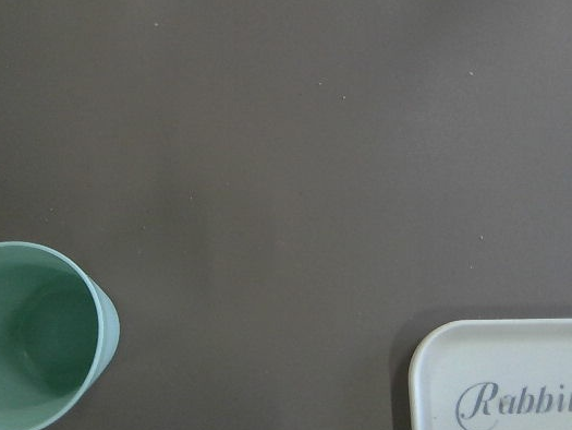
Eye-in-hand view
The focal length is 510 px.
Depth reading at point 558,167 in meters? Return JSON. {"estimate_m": 0.330}
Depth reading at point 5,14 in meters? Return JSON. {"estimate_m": 0.308}
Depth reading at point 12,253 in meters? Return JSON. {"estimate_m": 0.219}
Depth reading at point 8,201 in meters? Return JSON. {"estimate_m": 0.286}
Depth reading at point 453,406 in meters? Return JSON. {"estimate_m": 0.291}
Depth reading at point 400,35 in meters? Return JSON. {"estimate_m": 0.336}
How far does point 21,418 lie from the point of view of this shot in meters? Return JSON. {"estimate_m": 0.211}
